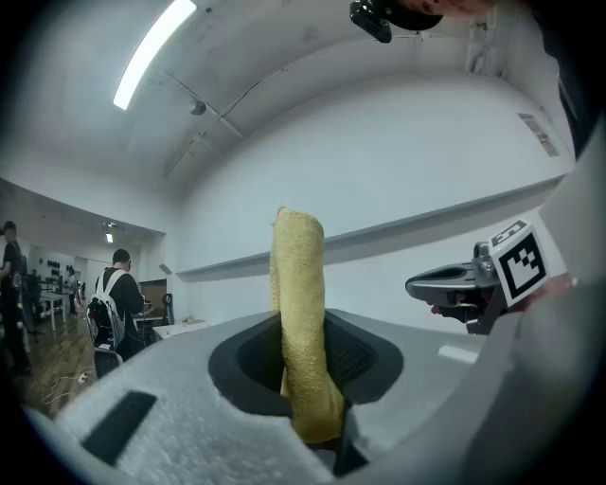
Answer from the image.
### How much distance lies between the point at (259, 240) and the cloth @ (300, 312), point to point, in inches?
Approximately 40.8 in

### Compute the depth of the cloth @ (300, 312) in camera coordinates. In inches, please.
Approximately 3.6 in

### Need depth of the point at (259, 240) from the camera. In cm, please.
Approximately 107.2 cm

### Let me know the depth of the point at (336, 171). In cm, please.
Approximately 89.1 cm

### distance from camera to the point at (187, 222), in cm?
Approximately 180.7 cm

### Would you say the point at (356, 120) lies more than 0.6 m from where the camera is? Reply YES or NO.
YES

